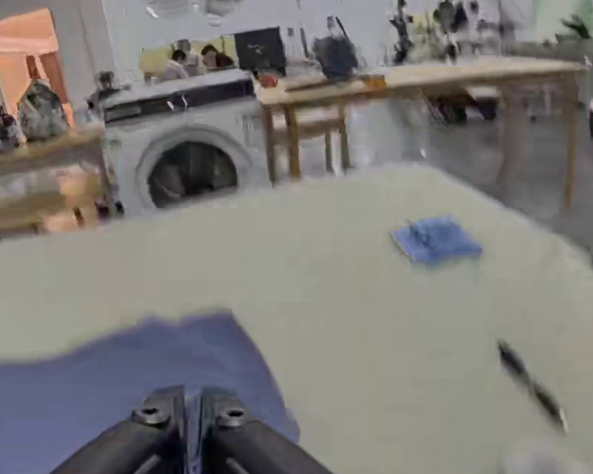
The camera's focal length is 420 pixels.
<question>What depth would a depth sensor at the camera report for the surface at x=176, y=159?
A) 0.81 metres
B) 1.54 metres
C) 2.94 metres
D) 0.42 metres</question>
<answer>B)</answer>
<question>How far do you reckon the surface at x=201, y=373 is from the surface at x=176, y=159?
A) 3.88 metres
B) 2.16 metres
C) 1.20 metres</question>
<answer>C)</answer>
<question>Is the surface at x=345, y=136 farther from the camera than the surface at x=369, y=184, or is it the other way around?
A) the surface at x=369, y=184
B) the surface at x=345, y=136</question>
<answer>B)</answer>
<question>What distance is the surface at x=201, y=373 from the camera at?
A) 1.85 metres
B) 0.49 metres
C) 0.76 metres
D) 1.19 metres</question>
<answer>B)</answer>
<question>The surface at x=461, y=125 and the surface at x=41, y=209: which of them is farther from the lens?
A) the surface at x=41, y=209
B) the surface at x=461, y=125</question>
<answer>B)</answer>
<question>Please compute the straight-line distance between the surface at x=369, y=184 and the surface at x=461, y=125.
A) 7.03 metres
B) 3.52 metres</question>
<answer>B)</answer>
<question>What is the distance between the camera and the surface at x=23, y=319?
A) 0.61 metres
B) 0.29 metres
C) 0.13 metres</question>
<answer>A)</answer>
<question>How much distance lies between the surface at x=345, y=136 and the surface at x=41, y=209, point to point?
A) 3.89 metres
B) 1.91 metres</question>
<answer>B)</answer>
